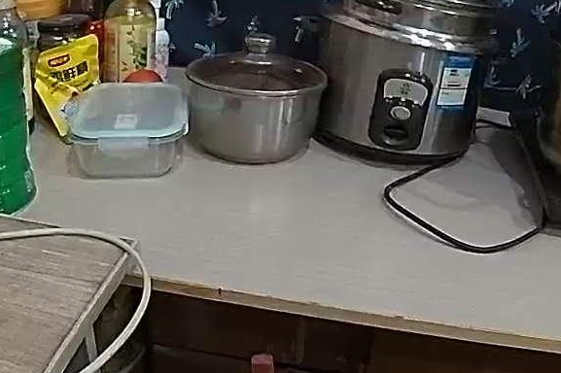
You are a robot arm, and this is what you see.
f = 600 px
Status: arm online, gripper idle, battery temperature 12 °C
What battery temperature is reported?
12 °C

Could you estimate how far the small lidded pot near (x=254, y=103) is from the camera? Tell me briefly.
Roughly 717 mm.

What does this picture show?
It shows a light-coloured kitchen counter holding cookware, a lidded food container and some bottles and packets.

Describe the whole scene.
A pale counter runs across the view, with a clear lidded container, a metal pot with a lid and a silver electric cooker standing on it. Bottles and a packet are gathered at the left, and a dark patterned covering hangs behind. A wood-look surface with a pale cable lying over it fills the lower left corner.

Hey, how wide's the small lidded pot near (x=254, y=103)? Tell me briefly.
174 mm, roughly.

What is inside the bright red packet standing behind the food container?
The packet is yellow, not red; its contents can't be seen.

